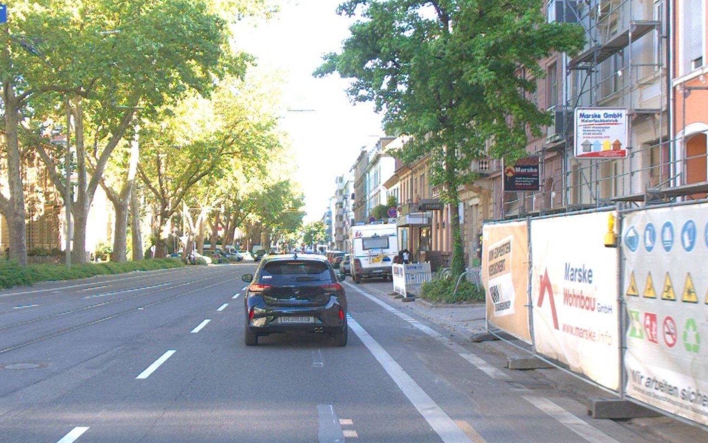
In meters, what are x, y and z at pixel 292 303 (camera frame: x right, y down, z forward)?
(-0.95, 1.22, 13.47)

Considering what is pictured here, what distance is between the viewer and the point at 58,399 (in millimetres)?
8943

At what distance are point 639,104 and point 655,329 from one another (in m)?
16.6

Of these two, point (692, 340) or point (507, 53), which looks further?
point (507, 53)

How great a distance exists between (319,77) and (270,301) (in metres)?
14.3

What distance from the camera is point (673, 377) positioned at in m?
7.80

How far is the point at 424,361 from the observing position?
12.6 meters

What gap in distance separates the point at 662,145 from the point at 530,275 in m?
10.4

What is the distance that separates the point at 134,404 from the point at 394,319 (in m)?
11.8

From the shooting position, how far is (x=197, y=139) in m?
68.0

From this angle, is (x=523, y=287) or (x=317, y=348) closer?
(x=523, y=287)

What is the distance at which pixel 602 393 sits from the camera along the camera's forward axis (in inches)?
391

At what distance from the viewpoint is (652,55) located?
75.8ft

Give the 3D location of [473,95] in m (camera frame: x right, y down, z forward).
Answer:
(3.52, -3.53, 26.02)

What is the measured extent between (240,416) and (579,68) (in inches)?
814

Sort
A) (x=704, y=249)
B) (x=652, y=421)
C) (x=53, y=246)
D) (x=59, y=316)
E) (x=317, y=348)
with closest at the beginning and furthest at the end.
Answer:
(x=704, y=249) → (x=652, y=421) → (x=317, y=348) → (x=59, y=316) → (x=53, y=246)

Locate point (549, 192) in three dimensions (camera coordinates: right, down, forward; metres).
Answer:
(7.17, -1.01, 32.49)

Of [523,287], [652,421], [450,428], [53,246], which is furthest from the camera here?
[53,246]

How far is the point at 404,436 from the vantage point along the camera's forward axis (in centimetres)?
736

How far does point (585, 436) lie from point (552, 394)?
2369 mm

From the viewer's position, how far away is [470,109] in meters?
24.0

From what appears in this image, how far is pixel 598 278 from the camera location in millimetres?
9410

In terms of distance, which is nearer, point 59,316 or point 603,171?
point 59,316
